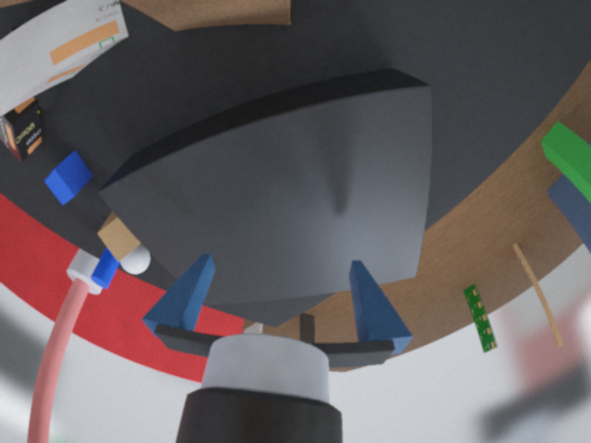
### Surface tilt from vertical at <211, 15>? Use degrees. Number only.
19

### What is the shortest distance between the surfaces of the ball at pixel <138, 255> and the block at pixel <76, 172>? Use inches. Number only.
3.7

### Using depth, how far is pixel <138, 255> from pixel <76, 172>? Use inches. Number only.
5.0

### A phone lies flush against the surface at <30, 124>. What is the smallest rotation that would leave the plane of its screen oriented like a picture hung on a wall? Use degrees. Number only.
0

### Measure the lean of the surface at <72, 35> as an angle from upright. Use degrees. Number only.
41

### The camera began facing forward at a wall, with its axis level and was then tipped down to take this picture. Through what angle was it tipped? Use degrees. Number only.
46

